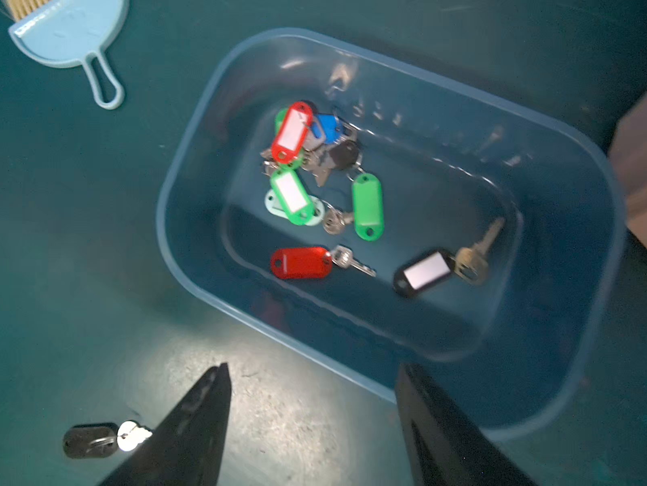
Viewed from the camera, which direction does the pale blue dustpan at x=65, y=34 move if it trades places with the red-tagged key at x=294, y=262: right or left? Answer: Right.
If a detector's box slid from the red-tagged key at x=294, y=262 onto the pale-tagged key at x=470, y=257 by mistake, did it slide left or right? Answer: Right.
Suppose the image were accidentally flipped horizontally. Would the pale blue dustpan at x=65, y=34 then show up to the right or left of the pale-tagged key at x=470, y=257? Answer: Right.
